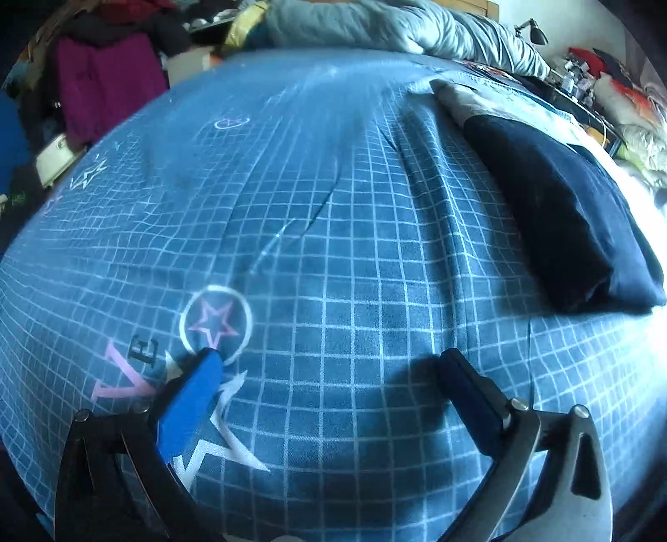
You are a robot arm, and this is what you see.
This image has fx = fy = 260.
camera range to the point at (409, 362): 11.9 centimeters.
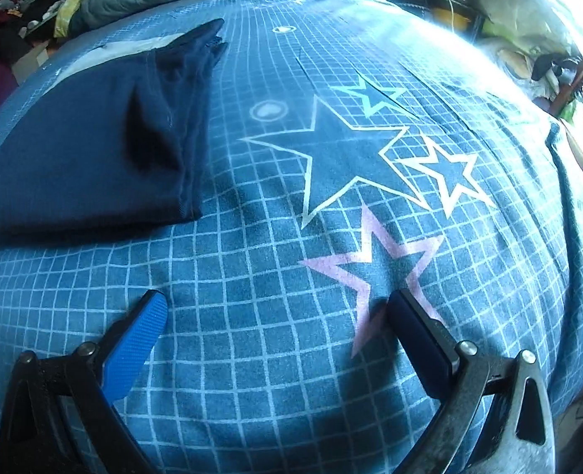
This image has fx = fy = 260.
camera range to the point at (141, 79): 14.4 centimeters.
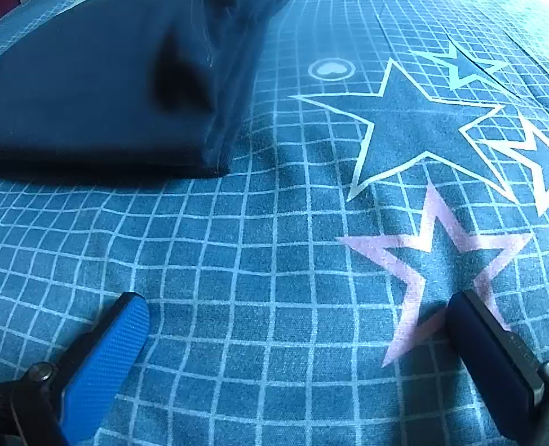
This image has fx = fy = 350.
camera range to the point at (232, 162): 15.5 centimeters.
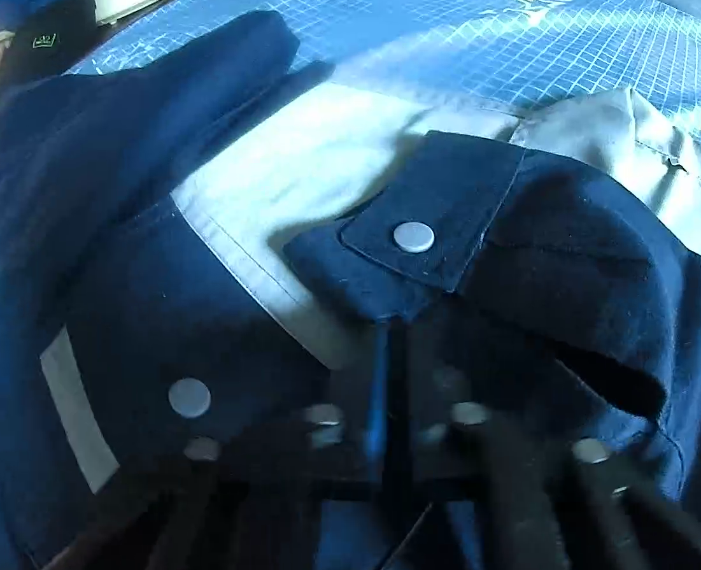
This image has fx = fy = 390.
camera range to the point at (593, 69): 19.6 centimeters.
